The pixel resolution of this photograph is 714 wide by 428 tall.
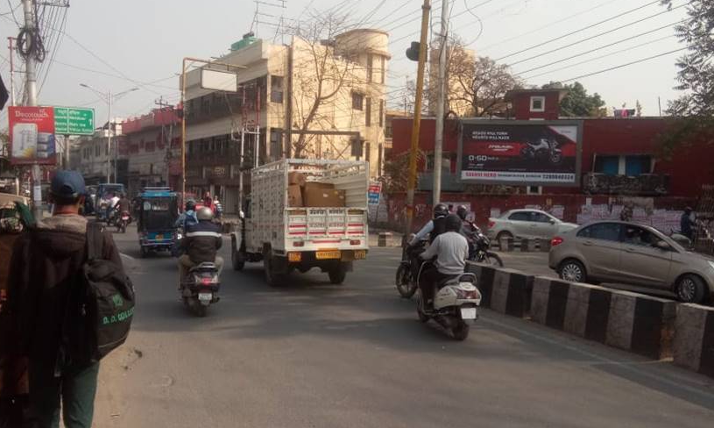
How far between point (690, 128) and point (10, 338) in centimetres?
1899

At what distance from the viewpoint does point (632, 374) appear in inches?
280

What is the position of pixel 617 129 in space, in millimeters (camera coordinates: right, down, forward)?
(13684, -4448, 34587)

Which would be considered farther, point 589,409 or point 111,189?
point 111,189

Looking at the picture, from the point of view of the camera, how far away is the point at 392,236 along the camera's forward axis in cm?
2898

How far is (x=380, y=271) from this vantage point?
16.6 metres

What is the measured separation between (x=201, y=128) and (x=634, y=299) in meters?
50.9

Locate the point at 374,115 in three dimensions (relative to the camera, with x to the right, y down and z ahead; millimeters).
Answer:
(1302, -7304, 49181)

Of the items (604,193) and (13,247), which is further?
(604,193)

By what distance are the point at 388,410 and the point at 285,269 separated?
24.9 feet

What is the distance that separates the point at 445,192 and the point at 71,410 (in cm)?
3247

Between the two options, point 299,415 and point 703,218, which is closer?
point 299,415

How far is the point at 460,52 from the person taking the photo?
4354 cm

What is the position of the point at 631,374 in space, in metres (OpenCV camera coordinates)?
(2.97, 1.73, 7.14)

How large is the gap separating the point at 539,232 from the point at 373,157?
25.4 metres

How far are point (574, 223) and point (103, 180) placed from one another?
61.7 metres

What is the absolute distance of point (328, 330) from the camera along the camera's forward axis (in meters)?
9.27

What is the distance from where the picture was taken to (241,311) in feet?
35.2

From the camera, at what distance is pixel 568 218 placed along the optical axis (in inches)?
1225

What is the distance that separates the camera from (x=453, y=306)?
335 inches

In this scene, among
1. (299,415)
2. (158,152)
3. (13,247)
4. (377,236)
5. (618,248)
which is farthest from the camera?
(158,152)

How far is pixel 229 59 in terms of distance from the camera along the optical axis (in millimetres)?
49561

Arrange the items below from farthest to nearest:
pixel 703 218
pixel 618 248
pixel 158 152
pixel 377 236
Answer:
pixel 158 152 → pixel 377 236 → pixel 703 218 → pixel 618 248
